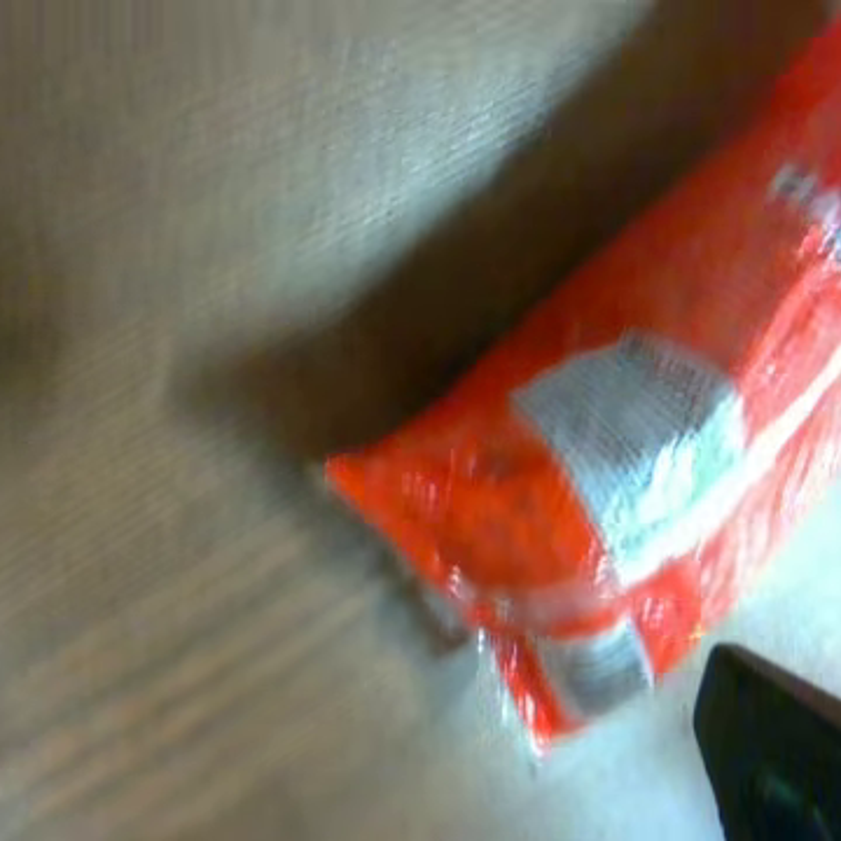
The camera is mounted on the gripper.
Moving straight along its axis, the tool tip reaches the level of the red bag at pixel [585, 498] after 0.03 m.
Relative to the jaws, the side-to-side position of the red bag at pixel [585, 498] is 0.04 m right.
